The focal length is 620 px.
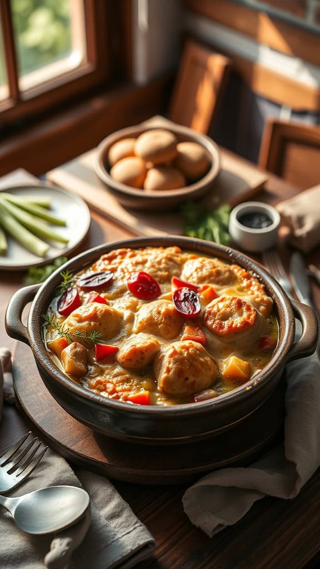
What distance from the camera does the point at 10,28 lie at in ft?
11.0

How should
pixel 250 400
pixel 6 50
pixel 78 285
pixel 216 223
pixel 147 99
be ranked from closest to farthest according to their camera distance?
pixel 250 400 → pixel 78 285 → pixel 216 223 → pixel 6 50 → pixel 147 99

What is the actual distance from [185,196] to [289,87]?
1.63 m

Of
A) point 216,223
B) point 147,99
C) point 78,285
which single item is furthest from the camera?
point 147,99

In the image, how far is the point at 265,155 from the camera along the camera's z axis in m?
3.27

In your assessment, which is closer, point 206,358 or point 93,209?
point 206,358

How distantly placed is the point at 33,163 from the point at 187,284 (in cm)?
221

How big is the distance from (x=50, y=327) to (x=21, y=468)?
1.25ft

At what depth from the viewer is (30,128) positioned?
3775 millimetres

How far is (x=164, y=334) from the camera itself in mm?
1670

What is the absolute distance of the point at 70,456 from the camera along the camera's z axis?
63.8 inches

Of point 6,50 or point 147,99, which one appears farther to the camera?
point 147,99

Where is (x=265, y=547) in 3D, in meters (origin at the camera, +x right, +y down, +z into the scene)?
(0.25, 0.63, 1.47)

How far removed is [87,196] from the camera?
2.67m

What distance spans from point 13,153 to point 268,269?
1948mm

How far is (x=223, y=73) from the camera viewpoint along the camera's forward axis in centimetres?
370

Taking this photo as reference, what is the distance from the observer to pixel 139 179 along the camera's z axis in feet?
8.40

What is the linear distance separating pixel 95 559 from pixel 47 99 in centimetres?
302

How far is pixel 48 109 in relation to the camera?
12.8 feet

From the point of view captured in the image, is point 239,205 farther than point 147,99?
No

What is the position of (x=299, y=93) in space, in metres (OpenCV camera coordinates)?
(0.83, -1.14, 3.68)

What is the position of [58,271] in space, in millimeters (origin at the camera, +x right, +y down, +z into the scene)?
(-301, -39, 1825)

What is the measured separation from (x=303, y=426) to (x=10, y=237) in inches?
53.6
